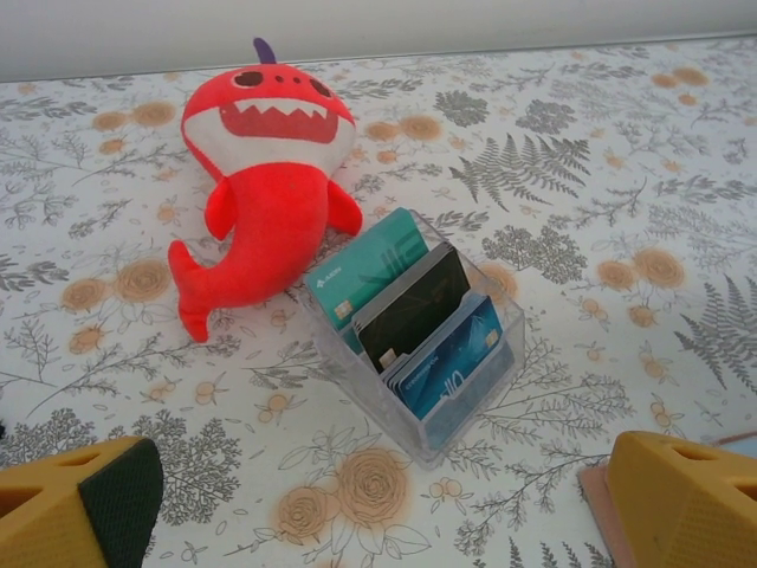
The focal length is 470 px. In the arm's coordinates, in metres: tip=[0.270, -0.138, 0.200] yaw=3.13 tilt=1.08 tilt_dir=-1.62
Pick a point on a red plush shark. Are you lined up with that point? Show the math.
Red plush shark: pixel (266, 189)
Spot straight below the gripper: (359, 564)
Error right in the image ≈ -0.067 m
Error up in the image ≈ 0.212 m
Image right, in the arm's axes = (cos(yaw), sin(yaw)) = (cos(3.13), sin(3.13)) = (-1.000, 0.012)
Image up, in the arm's axes = (-sin(yaw), cos(yaw)) = (-0.012, -1.000)
Move = error right * image right + error up * image up = -0.067 * (-1.000, 0.012) + 0.212 * (-0.012, -1.000) = (0.064, -0.213) m
Target = tip + move = (0.270, -0.138) + (0.064, -0.213) = (0.334, -0.351) m
Length of the move = sqrt(0.064^2 + (-0.213)^2) = 0.222 m
Lined up (within 0.02 m)? 0.222 >= 0.02, so no
